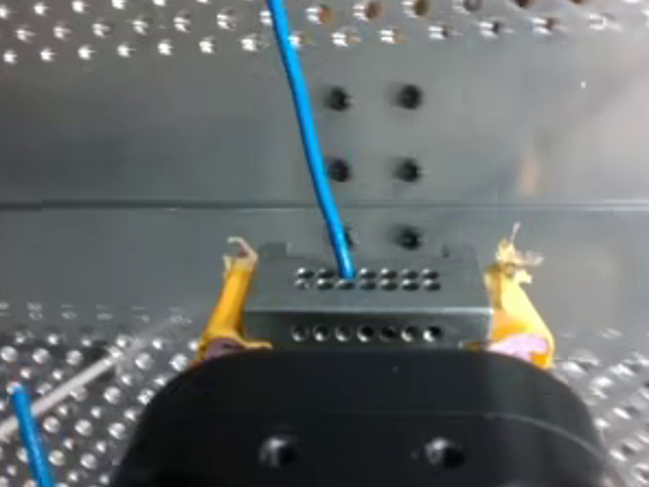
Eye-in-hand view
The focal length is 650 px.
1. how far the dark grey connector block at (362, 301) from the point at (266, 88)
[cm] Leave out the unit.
19.6
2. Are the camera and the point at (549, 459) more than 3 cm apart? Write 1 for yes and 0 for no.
1
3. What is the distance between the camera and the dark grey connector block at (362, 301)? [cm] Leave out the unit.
11.0
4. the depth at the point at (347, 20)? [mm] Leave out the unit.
270
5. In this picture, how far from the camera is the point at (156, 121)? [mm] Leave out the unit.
305
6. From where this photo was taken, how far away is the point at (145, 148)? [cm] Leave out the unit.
31.0
